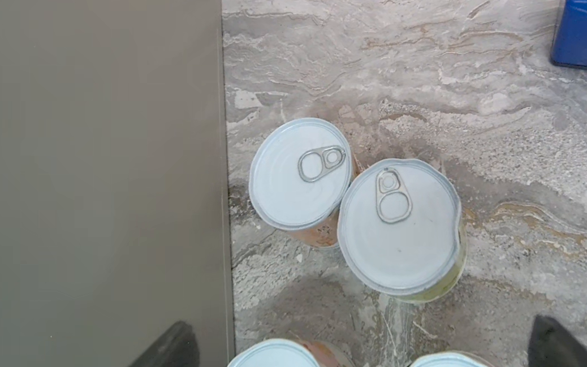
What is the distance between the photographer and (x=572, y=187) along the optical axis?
0.23 meters

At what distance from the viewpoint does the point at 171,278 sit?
0.27 m

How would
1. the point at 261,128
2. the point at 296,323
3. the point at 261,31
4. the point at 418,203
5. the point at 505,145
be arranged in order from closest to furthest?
the point at 418,203
the point at 505,145
the point at 296,323
the point at 261,128
the point at 261,31

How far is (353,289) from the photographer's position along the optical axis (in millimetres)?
283

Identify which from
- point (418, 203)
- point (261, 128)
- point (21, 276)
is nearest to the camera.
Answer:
point (21, 276)

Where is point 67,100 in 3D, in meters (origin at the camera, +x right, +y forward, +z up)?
(-0.121, 0.226, 0.044)

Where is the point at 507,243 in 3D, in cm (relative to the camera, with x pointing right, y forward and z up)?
(14.6, 24.4, -3.8)

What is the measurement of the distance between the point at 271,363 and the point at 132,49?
0.721ft

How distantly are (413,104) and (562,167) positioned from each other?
121mm

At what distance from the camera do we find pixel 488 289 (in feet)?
0.80

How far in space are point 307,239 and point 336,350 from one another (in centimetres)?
7.1

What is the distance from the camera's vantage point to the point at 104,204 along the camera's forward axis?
0.23m

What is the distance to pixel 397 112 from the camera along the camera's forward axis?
0.31m

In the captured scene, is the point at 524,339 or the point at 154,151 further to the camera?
the point at 154,151

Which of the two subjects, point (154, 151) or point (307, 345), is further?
point (154, 151)

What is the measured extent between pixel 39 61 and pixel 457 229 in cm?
23.9

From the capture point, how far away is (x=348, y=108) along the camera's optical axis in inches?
13.12

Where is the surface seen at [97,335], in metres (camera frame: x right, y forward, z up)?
(-0.090, 0.211, -0.065)

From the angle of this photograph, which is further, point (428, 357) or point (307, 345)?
point (307, 345)

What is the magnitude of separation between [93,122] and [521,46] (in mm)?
313

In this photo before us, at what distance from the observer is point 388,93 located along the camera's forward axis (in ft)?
1.05

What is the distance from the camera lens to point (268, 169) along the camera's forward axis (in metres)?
0.27

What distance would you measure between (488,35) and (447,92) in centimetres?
6.3
